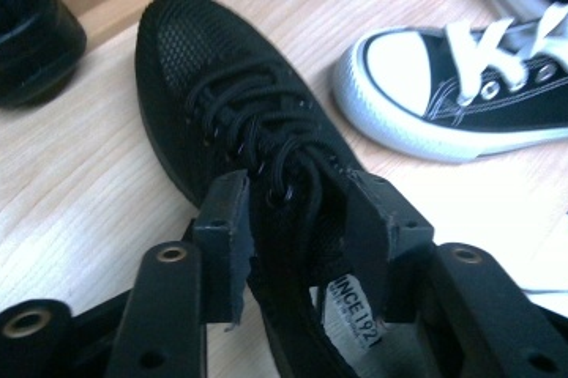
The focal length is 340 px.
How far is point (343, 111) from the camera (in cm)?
22.7
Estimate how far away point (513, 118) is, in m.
0.22
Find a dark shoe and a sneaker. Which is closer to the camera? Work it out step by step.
Dark shoe: at (7, 43), depth ≈ 17.8 cm
Sneaker: at (455, 93), depth ≈ 20.7 cm
Comparison: 17.8 < 20.7
Closer: dark shoe
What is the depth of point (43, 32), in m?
0.19
